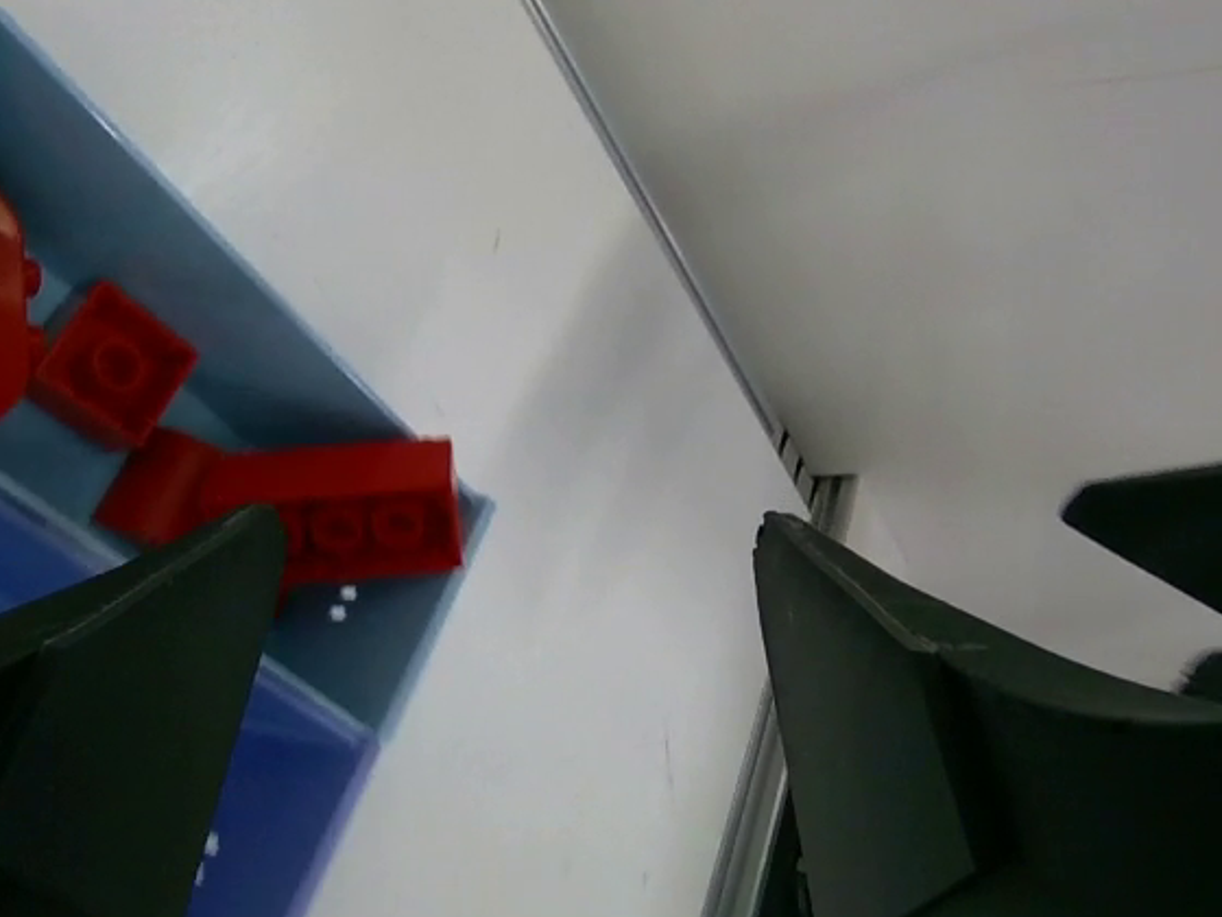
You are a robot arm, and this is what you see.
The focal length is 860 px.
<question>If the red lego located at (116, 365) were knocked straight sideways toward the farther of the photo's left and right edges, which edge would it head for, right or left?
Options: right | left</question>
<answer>right</answer>
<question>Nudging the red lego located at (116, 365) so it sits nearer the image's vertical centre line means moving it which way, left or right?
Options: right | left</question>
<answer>right</answer>
